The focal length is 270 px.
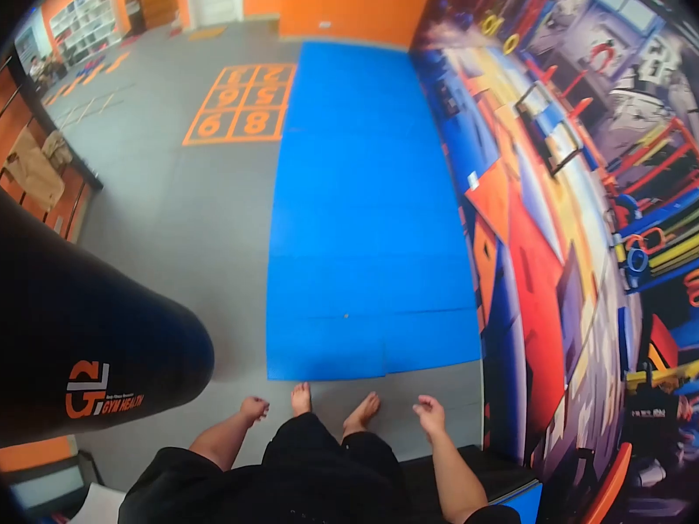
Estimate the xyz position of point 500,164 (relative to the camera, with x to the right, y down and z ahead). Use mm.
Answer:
(859, -563, 1287)

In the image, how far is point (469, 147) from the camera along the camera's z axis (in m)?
1.579

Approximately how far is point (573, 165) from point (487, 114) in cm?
74.5

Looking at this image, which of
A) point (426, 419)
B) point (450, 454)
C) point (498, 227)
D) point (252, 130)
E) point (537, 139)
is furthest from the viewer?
point (252, 130)

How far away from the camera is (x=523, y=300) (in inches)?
44.89

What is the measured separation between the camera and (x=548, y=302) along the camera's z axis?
945 mm

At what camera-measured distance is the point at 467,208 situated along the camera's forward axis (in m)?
1.639

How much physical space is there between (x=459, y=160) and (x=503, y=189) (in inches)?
21.88

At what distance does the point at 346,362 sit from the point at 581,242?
1.258 metres

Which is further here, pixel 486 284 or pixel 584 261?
pixel 486 284

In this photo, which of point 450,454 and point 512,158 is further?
point 512,158

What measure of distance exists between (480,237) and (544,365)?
87.2cm

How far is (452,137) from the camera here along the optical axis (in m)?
1.768

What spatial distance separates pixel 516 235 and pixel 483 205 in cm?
34.2

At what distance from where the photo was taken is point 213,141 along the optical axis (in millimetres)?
1633

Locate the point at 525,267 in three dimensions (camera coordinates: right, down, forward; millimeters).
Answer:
(879, 26, 1134)

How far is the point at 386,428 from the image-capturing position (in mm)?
1146

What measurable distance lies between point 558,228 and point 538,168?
1.018 ft

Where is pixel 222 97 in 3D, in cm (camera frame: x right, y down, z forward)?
(-112.9, -145.9, 185.1)

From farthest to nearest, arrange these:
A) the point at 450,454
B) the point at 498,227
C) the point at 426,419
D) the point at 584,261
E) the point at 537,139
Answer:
the point at 498,227, the point at 537,139, the point at 584,261, the point at 426,419, the point at 450,454

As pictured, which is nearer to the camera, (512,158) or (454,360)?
(512,158)

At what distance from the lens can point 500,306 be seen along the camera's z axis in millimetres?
1309

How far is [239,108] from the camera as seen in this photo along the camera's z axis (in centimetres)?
180.5
